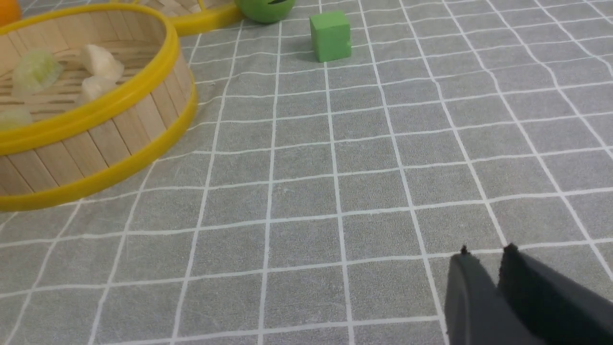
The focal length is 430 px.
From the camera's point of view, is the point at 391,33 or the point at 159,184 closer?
the point at 159,184

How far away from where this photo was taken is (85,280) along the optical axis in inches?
10.89

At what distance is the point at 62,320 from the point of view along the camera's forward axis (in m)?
0.257

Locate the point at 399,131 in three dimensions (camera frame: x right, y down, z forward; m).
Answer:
(0.068, -0.040, 0.353)

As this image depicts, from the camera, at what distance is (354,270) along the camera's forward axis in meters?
0.262

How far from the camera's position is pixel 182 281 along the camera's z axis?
0.269m

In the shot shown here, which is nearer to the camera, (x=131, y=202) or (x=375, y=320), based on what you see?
(x=375, y=320)

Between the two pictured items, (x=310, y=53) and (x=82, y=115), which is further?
(x=310, y=53)

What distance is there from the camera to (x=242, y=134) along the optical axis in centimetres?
37.2

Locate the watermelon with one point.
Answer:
(265, 8)

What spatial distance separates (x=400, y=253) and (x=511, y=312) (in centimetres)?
17.6

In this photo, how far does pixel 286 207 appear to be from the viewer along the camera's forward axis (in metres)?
0.304

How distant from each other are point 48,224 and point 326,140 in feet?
0.706

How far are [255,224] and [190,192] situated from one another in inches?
2.49

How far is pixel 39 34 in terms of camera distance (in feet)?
1.398

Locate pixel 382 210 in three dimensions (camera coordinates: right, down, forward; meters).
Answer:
(0.045, 0.020, 0.293)

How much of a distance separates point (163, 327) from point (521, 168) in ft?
0.843

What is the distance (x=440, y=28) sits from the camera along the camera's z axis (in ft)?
1.546
